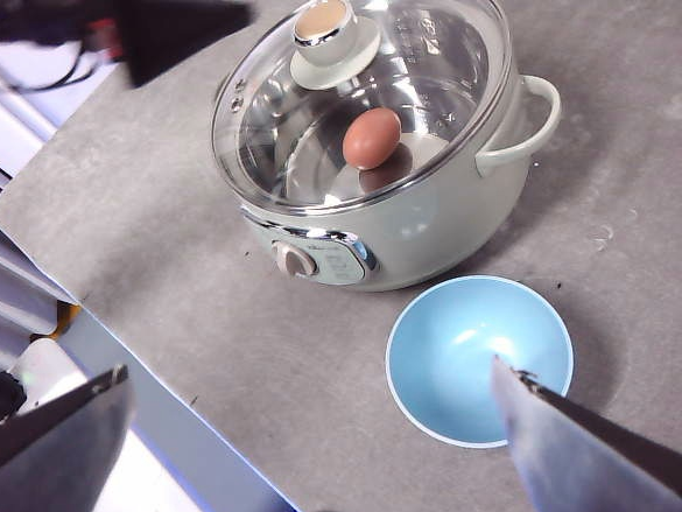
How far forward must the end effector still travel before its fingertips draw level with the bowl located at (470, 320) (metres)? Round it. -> 0.24 m forward.
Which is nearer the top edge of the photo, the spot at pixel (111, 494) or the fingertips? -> The fingertips are nearer the top of the photo than the spot at pixel (111, 494).
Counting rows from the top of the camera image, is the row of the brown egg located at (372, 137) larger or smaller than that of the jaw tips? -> The row number is smaller for the brown egg located at (372, 137).
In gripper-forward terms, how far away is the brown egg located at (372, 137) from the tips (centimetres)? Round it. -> 34 cm ahead.
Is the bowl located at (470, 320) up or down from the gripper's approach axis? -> Move the gripper down.
